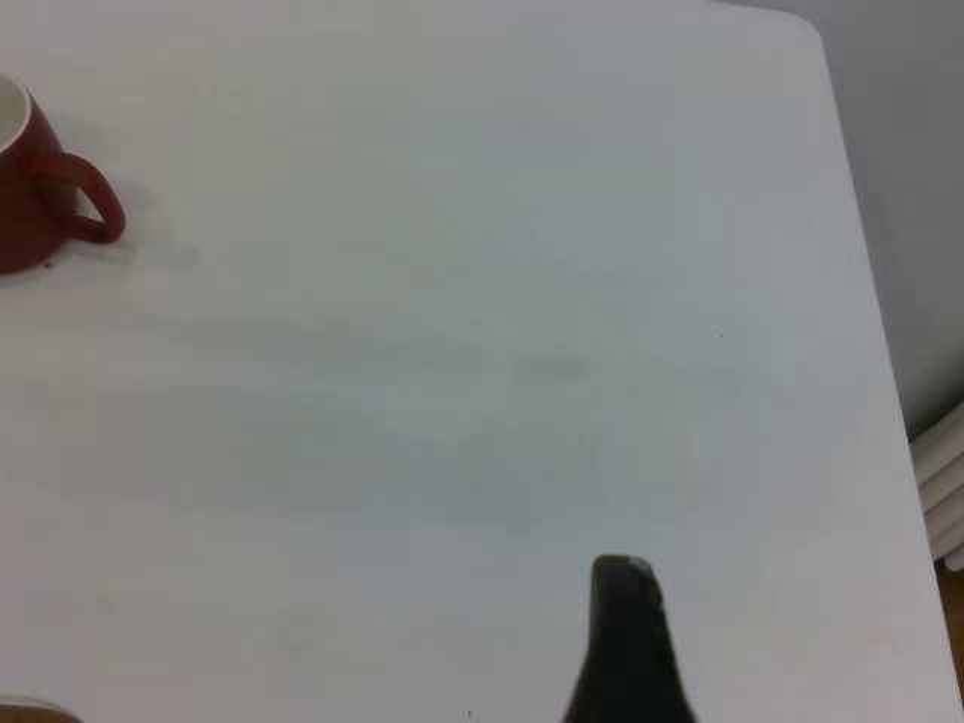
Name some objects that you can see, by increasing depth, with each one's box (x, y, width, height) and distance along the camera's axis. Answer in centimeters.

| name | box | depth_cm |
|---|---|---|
| red mug | [0, 75, 125, 199] | 49.0 |
| white radiator | [911, 404, 53, 167] | 123.3 |

